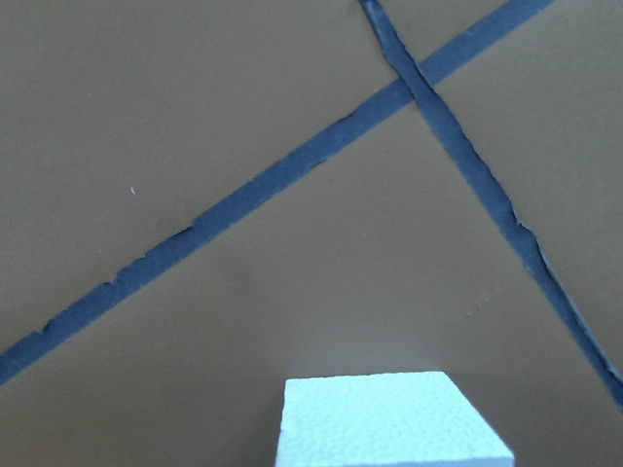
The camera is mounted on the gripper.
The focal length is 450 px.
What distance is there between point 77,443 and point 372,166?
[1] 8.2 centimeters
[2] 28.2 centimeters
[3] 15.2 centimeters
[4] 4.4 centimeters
3
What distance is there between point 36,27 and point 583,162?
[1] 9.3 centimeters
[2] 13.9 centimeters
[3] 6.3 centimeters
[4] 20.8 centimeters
4
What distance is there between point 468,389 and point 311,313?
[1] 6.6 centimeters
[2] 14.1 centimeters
1
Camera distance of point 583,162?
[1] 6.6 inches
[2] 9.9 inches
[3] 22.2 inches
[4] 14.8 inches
1
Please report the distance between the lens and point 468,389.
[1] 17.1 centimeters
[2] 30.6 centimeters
1
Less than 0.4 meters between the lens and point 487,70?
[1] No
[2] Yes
2
